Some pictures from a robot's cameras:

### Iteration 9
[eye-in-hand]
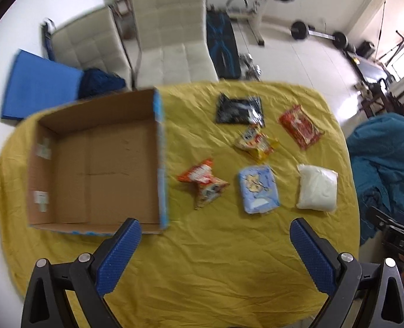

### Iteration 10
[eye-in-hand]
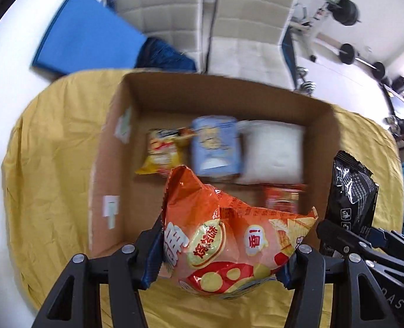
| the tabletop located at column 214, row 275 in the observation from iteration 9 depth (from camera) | 30.9 cm. |
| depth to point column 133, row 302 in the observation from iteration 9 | 28.5 cm. |
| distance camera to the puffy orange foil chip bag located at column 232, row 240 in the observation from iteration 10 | 7.9 cm. |
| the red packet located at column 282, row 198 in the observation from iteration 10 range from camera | 27.6 cm. |
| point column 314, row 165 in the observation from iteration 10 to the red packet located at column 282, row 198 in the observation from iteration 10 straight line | 8.4 cm. |
